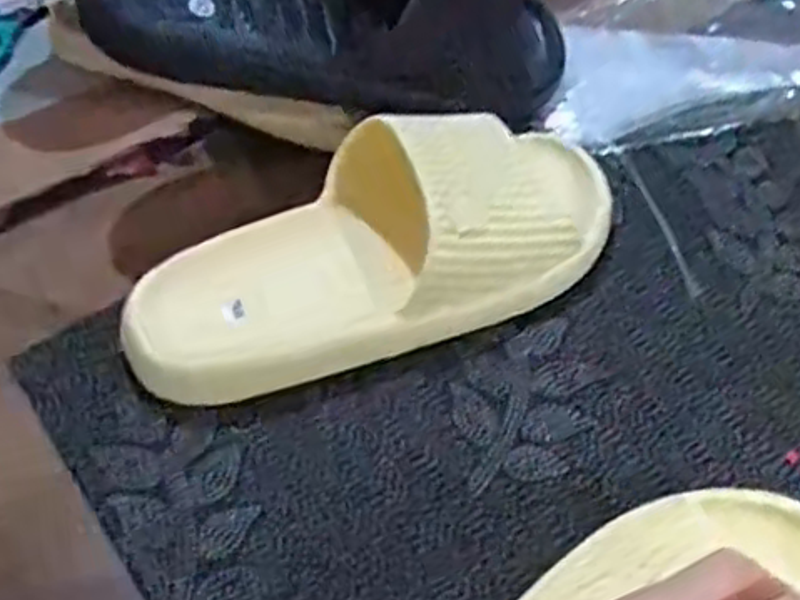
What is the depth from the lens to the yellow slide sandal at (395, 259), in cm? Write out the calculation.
Opposite edges: (119, 334), (606, 175)
Physical span parallel to the image plane ≈ 24.1 cm
Span in the image = √((606 - 119)² + (334 - 175)²) = 512 px
Focal length ≈ 990 px
Depth = focal length × physical span / span in the image = 990 × 24.1 / 512 = 46.6 cm
